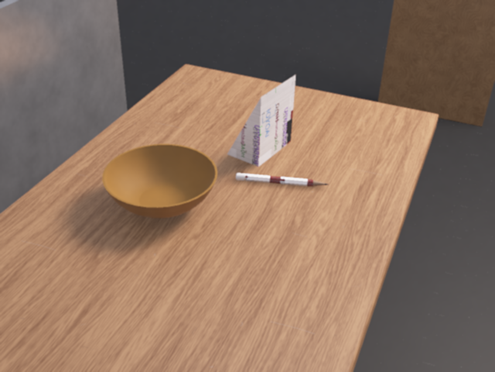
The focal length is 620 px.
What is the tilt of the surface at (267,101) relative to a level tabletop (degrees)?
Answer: Roughly 90 deg.
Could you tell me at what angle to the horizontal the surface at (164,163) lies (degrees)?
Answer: Roughly 51 deg.
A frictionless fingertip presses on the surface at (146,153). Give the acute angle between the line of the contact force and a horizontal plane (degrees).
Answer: Roughly 23 deg.
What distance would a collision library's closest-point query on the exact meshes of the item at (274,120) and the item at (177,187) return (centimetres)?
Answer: Roughly 8 cm.
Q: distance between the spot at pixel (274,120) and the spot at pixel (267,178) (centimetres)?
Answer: Roughly 10 cm.
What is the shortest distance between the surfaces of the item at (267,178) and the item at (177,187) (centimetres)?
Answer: Roughly 5 cm.
